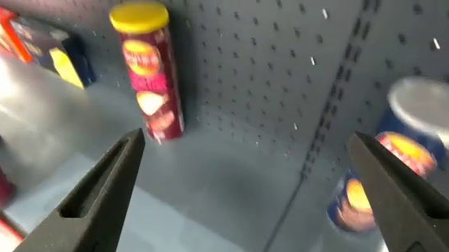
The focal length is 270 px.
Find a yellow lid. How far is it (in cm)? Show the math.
Position in the image: (138, 17)
Opposite edges: (110, 17), (168, 17)
Apparent span = 168 - 110 = 58 px
Actual span ≈ 6.9 cm
Distance from the camera = focal length × actual span / apparent span = 270 × 6.9 / 58 = 32.1 cm
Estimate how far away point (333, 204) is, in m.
0.36
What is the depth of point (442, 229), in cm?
7.1
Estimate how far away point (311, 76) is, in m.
0.30
